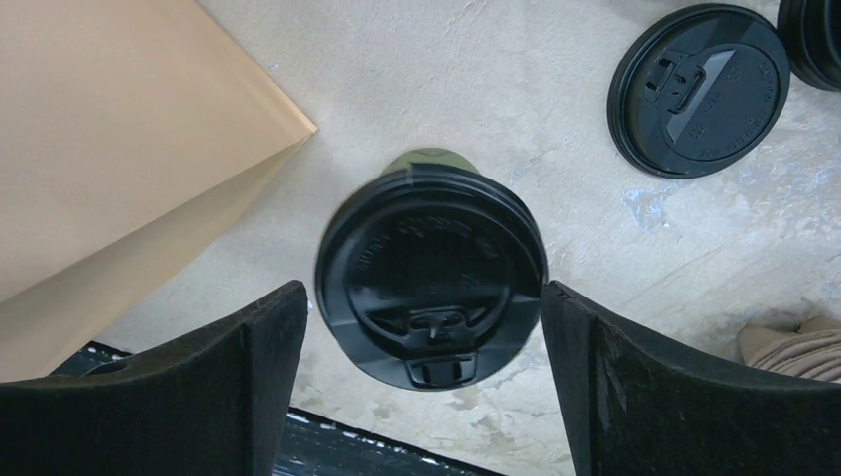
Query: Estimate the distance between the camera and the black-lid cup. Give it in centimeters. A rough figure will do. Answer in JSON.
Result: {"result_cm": 14}
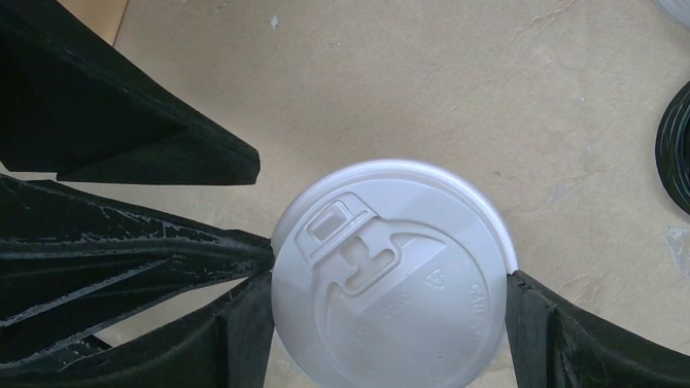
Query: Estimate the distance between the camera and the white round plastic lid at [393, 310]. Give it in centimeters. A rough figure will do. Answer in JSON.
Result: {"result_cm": 15}
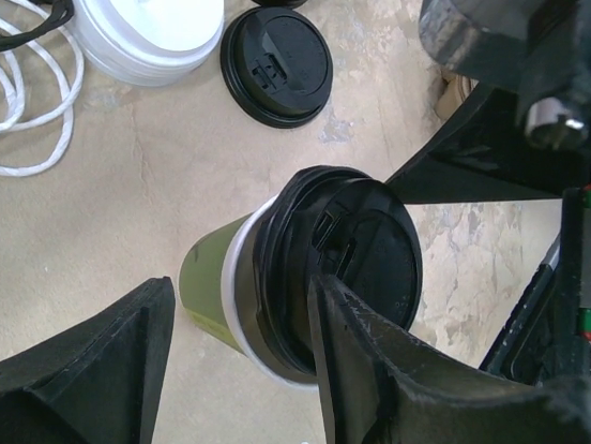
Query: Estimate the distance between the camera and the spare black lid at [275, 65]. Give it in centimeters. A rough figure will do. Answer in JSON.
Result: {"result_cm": 33}
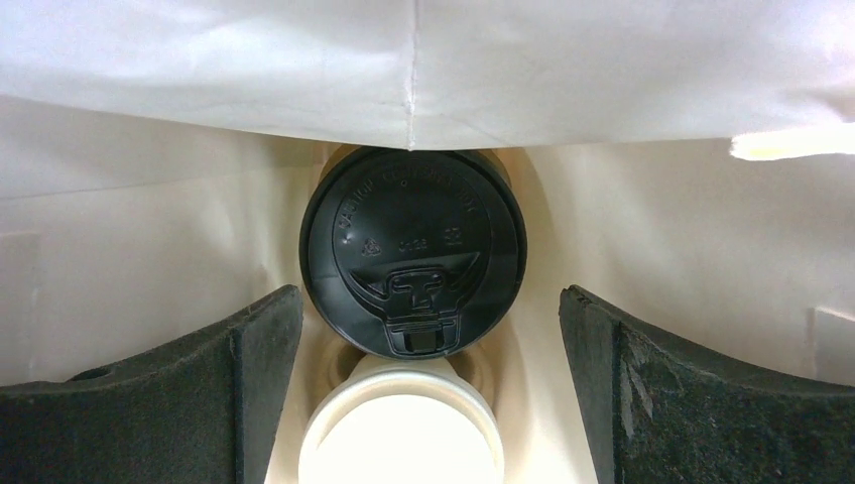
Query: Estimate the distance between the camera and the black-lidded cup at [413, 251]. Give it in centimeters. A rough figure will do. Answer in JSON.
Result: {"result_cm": 16}
